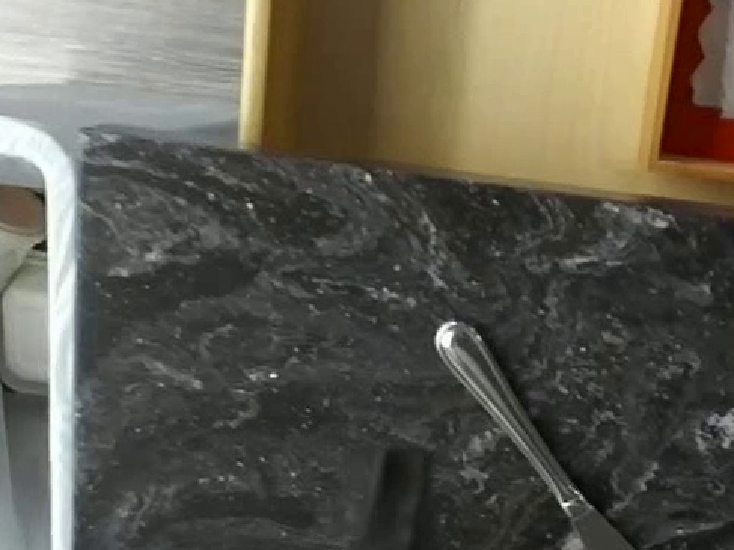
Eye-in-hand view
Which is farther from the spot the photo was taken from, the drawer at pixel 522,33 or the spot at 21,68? the spot at 21,68
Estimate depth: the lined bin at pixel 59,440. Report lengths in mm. about 598 mm
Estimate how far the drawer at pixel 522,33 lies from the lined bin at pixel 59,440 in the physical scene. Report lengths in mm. about 336 mm
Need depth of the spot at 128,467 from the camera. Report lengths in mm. about 565 mm
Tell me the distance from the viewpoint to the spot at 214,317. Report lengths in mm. about 541 mm
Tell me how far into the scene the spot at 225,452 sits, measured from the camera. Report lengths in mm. about 555 mm
